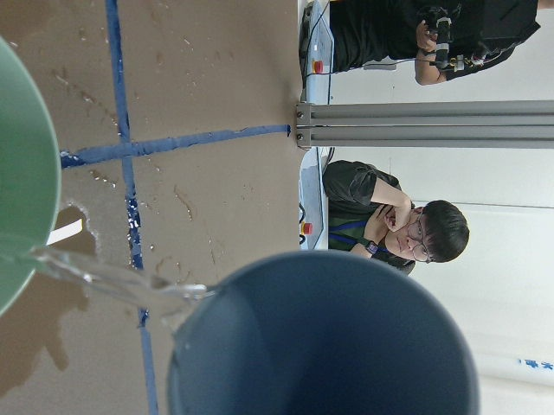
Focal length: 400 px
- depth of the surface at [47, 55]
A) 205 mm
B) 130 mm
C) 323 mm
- A
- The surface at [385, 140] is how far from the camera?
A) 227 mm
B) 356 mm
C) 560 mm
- C
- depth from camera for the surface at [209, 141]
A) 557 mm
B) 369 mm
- B
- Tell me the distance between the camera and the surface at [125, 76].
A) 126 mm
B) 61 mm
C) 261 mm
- C
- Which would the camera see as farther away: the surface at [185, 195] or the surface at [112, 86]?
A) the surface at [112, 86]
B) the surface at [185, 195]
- B
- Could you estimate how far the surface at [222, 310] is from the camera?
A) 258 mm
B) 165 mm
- B
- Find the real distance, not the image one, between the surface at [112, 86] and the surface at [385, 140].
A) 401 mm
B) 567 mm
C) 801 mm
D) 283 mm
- A
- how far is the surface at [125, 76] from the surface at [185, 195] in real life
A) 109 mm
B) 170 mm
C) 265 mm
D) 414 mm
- A
